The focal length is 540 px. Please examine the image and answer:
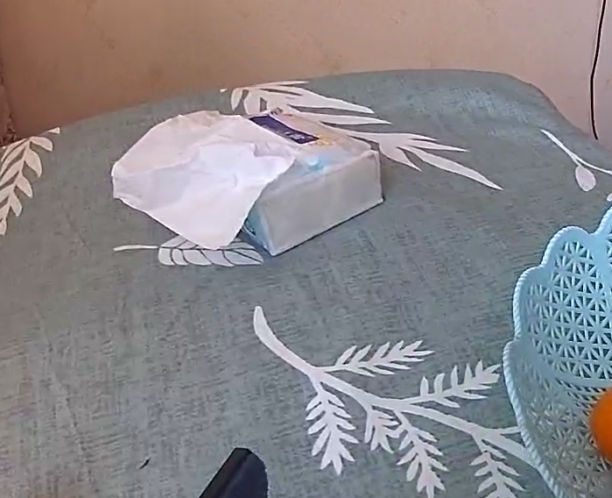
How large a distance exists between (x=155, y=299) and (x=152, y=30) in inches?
37.96

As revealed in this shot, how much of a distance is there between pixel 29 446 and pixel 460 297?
0.816 ft

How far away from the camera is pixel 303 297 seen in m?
0.302

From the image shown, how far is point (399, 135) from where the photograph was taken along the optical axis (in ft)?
1.498

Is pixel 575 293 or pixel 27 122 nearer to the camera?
pixel 575 293

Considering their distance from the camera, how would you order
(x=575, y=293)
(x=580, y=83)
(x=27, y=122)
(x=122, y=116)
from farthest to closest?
(x=580, y=83) → (x=27, y=122) → (x=122, y=116) → (x=575, y=293)

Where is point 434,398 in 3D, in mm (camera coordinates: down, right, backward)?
(68, 58, -235)

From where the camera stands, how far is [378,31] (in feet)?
3.936

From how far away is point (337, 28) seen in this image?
3.865 feet

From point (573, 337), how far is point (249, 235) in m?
0.214

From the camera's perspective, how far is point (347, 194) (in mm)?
349

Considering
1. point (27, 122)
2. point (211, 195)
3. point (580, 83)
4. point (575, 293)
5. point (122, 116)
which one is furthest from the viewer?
point (580, 83)

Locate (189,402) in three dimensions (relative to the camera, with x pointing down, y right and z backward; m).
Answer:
(0.072, -0.059, -0.253)

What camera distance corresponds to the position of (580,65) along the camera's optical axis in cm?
133.4

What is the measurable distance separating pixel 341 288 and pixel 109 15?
1.029 metres

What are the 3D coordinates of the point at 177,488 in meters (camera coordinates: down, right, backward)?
(0.100, -0.061, -0.215)

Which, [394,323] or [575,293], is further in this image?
[394,323]

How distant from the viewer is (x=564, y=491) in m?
0.144

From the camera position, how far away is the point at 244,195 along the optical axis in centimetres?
30.9

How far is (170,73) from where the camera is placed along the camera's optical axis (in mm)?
1151

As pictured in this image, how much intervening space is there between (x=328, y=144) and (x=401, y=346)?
0.477 ft

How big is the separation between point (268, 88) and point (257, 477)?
1.486 ft

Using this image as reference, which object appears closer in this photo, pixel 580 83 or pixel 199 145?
pixel 199 145
